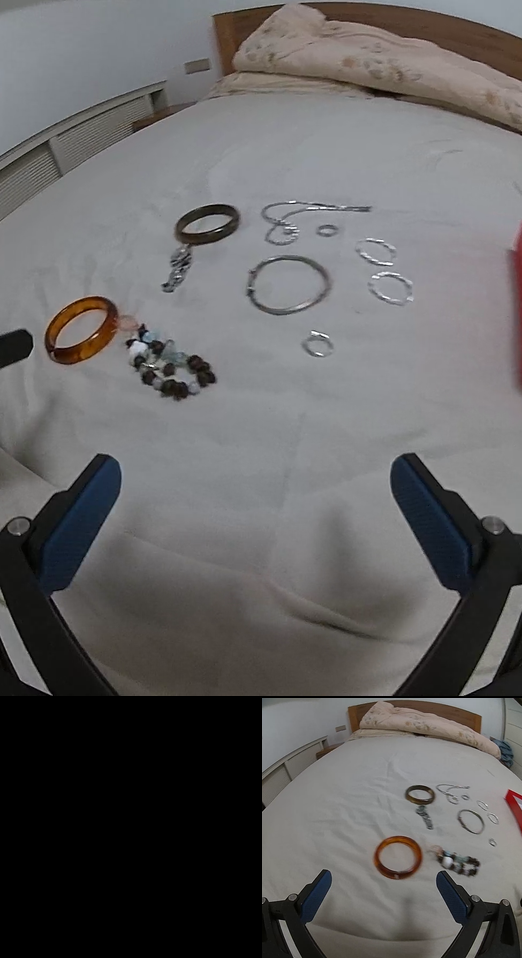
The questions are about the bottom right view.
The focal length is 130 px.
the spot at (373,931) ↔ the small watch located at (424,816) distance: 8.8 in
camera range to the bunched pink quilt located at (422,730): 38.3 in
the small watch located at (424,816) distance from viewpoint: 10.0 in
